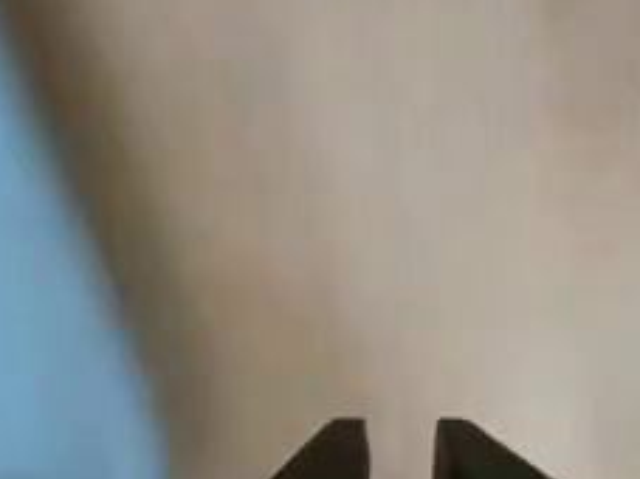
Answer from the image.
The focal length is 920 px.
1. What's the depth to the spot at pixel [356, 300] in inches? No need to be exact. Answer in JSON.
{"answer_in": 7}
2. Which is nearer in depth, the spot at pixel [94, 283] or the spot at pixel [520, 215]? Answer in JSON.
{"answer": "spot at pixel [520, 215]"}
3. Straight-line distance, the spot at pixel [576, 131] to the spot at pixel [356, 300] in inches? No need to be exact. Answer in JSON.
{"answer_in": 2}
